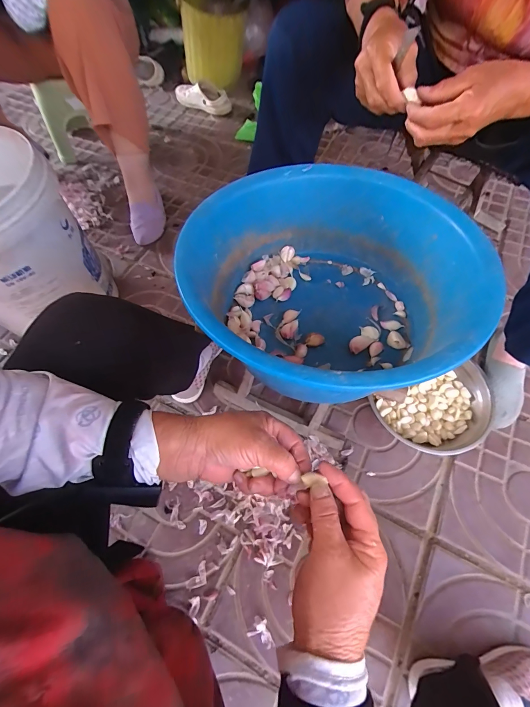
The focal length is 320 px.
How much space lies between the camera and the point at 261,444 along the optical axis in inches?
10.59

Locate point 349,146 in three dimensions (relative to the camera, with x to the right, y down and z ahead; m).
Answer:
(0.299, -0.729, 1.130)

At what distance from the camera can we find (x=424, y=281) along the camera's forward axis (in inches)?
17.26

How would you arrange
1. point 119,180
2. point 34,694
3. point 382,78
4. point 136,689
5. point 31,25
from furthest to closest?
point 119,180 → point 31,25 → point 382,78 → point 136,689 → point 34,694

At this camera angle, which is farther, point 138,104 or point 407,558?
point 138,104

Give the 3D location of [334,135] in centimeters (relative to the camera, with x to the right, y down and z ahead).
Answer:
(24.5, -77.4, 113.8)

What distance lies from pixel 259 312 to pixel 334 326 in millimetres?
112

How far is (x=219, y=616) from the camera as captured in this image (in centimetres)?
55.4

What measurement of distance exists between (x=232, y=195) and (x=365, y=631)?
459 millimetres

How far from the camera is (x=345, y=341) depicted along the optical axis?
1.457 ft

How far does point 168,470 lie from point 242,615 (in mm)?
448

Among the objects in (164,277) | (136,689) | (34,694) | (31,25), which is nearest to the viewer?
(34,694)

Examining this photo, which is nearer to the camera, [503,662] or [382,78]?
[382,78]

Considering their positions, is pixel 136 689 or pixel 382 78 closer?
pixel 136 689

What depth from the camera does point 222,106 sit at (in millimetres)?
1093

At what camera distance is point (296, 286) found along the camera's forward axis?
0.501 m

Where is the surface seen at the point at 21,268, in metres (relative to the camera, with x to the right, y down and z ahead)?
(-0.427, -0.148, 0.562)

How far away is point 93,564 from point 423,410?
25.16 inches

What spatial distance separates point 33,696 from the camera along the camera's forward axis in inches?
6.22

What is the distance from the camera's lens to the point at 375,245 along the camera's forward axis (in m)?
0.490

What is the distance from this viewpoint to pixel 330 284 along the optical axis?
514mm

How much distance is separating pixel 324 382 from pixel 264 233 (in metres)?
0.304

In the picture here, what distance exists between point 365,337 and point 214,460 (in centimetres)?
27.2
